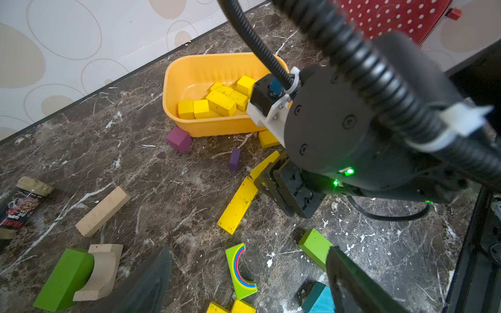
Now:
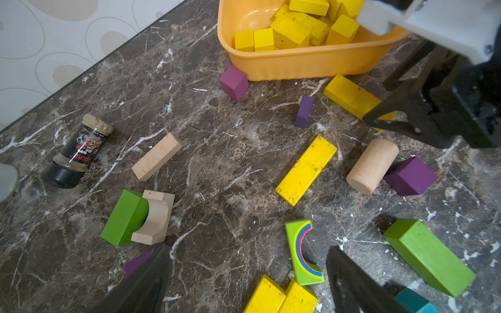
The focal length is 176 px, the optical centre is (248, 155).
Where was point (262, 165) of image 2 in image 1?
[205, 204]
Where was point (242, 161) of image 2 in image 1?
[189, 204]
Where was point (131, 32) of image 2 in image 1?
[78, 96]
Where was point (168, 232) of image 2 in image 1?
[116, 284]
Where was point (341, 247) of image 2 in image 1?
[272, 261]
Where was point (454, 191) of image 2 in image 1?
[336, 204]
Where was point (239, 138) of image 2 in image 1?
[185, 184]
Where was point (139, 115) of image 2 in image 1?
[84, 172]
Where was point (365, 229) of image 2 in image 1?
[286, 243]
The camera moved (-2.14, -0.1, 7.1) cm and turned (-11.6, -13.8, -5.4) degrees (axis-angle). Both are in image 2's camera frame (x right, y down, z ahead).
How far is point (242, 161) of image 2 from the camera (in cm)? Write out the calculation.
Match in image 1: (189, 204)
Lens distortion: small
With the camera's turn undone = (189, 204) rotated by (11.6, 13.8, 5.4) degrees = (232, 162)
Parallax in x = 232 - 242 = -10 px
Pixels from centre = 232 - 248 = -16 px
Depth = (focal length * move right - pixels from centre * move ahead) / parallax = (176 * (-2.14) - (-16) * 7.1) / (-10) = (-376.64 - (-113.6)) / (-10) = -263.04 / (-10) = 26.3 cm
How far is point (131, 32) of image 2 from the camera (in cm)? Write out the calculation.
Match in image 1: (78, 96)
Lens distortion: small, but non-square pixels can throw off triangulation
Depth by eye ≈ 37.8 cm
